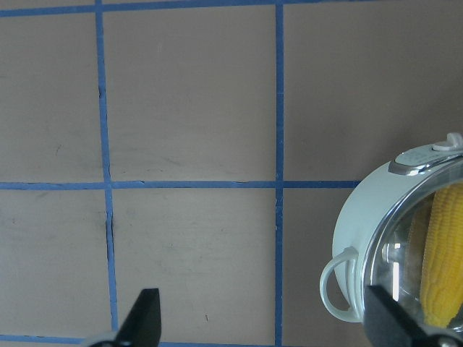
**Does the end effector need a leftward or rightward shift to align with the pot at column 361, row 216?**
Right

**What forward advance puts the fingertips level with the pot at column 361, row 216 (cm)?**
19.4 centimeters

